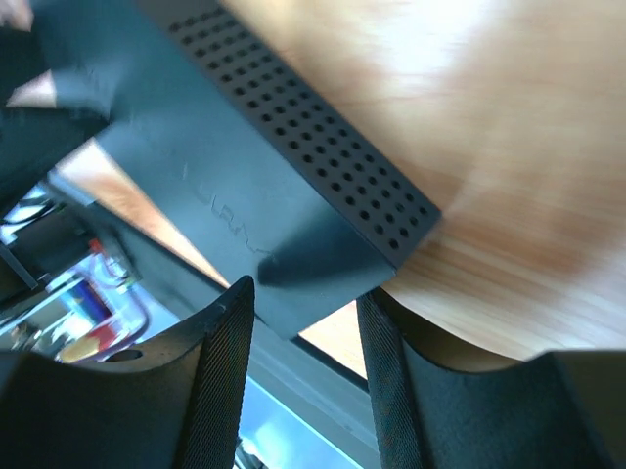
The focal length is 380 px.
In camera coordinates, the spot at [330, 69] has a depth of 9.9 cm.
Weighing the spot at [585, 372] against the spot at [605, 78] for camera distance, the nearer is the spot at [585, 372].
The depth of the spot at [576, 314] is 9.4 cm.
